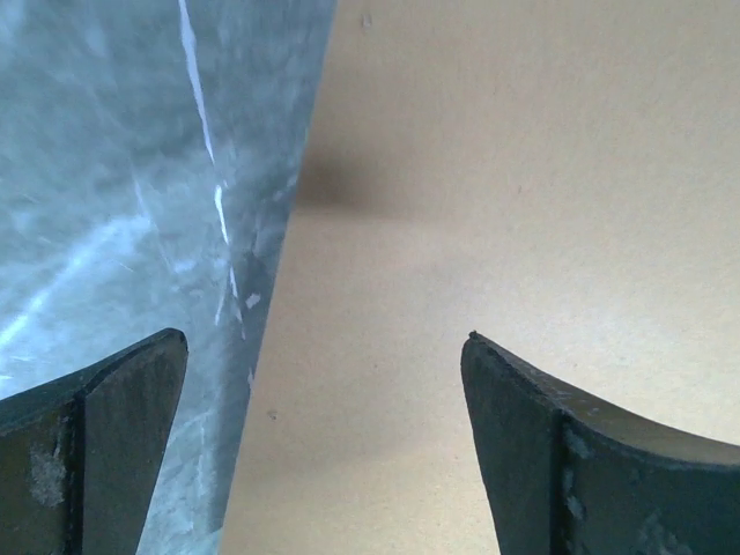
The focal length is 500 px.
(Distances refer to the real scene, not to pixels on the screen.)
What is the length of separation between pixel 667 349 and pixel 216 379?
0.217 m

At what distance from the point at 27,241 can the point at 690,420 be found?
0.296 m

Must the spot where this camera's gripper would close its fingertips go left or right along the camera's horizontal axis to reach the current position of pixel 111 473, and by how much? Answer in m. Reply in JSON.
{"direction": "left", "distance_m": 0.038}

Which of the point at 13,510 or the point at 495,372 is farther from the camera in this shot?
the point at 495,372

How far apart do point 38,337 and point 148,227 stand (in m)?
0.065

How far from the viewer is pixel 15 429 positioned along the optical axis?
72mm

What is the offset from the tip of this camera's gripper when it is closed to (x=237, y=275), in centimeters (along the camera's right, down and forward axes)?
(-5.3, -1.9, 10.4)

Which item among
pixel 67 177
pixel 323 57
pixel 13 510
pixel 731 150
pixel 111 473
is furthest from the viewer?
pixel 323 57

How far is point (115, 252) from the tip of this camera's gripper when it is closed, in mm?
119

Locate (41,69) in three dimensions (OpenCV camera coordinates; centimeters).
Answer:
(-12.3, -7.8, 17.8)

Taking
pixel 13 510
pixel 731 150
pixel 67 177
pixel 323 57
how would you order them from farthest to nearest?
pixel 323 57 > pixel 731 150 > pixel 67 177 > pixel 13 510

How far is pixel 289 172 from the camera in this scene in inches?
10.09

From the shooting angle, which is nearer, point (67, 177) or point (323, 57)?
point (67, 177)

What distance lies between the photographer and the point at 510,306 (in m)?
0.226

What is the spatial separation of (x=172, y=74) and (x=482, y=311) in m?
0.170

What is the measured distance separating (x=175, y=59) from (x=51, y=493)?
184 mm

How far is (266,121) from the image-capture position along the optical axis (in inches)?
9.46

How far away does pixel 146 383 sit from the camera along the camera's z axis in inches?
4.56

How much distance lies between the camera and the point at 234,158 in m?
0.235

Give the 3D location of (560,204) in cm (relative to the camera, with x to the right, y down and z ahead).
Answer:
(8.1, -3.2, 21.9)

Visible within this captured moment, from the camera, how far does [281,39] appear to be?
234mm

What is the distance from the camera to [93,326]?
0.214 m

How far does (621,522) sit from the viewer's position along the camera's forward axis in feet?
0.217

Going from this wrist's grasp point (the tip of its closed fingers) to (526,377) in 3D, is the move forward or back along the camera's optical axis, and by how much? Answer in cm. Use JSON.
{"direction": "back", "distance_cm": 4.3}

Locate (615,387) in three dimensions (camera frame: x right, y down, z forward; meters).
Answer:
(0.110, 0.050, 0.229)

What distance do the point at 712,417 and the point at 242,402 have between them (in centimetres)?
23.0

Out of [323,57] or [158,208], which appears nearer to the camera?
[158,208]
